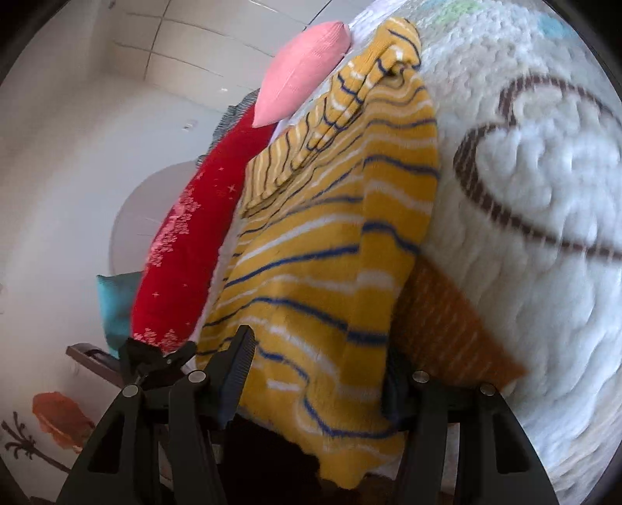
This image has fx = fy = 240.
Ranking the point at <144, 216> and the red pillow at <194, 241> by depth, the farther comes out as the point at <144, 216>.
The z-distance from the camera to the point at <142, 321> is 55cm.
Checking the point at <138, 161> against the point at <206, 91>, the one with less depth is the point at <138, 161>.
Between the point at <160, 184> and the point at <428, 449>, the lens is nearest to the point at <428, 449>.
The distance from the camera to the point at <188, 170> is 166cm.
